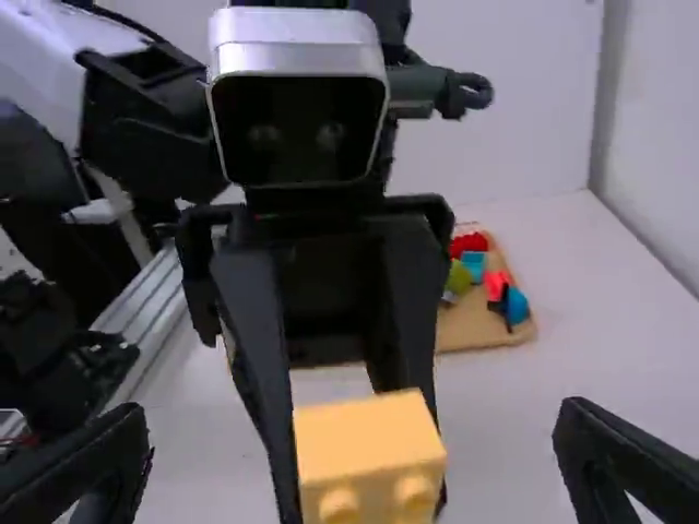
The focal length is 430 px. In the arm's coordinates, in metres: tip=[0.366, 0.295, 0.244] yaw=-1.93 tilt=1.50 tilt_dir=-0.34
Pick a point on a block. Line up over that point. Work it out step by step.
Block: at (370, 448)
Where the gripper would land: (354, 427)
Error right in the image ~ 0.004 m
Error up in the image ~ -0.005 m
Image right, in the arm's axes = (cos(yaw), sin(yaw)) = (cos(-1.93), sin(-1.93)) = (-0.352, -0.936)
Image up, in the arm's axes = (-sin(yaw), cos(yaw)) = (0.936, -0.352)
Move = error right * image right + error up * image up = 0.004 * (-0.352, -0.936) + (-0.005) * (0.936, -0.352) = (-0.006, -0.002) m
Goal = tip + move = (0.366, 0.295) + (-0.006, -0.002) = (0.360, 0.293) m
Length of the move = sqrt((-0.006)**2 + (-0.002)**2) = 0.006 m
Lined up to begin with (within 0.02 m)? 0.006 < 0.02, so yes
